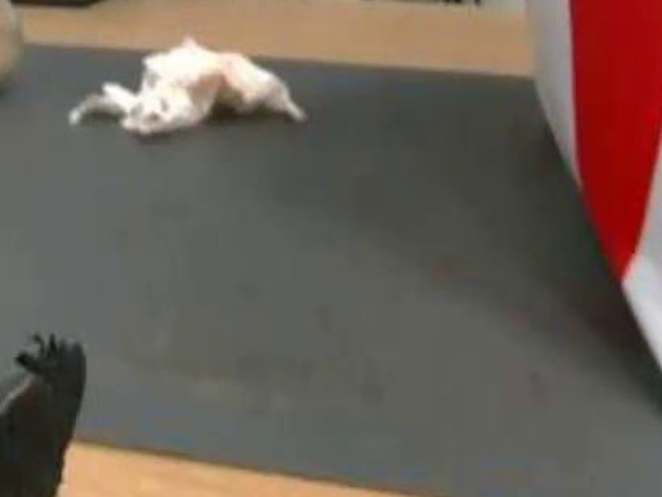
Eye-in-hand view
[request] Depth-wise, which is further back, the point at 484,259 or the point at 357,473?
[reply] the point at 484,259
[request] Length of the straight line joining the point at 357,473 and the point at 184,31? Use cm.
[reply] 51.8 cm
[request] Which would the camera see as farther away: the point at 184,31 or the point at 4,317?
[reply] the point at 184,31
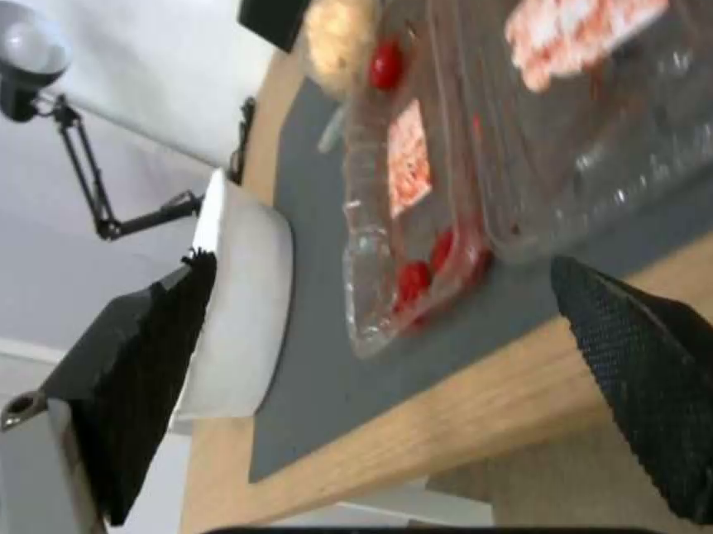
[request] Depth-wise, which is further back, the point at 395,320 or the point at 170,187?
[reply] the point at 170,187
[request] Length of the straight line joining the point at 581,378 and the point at 170,187? Use cm.
[reply] 105.9 cm
[request] Which would the camera see as farther away: the point at 436,291 or the point at 636,201?
[reply] the point at 436,291
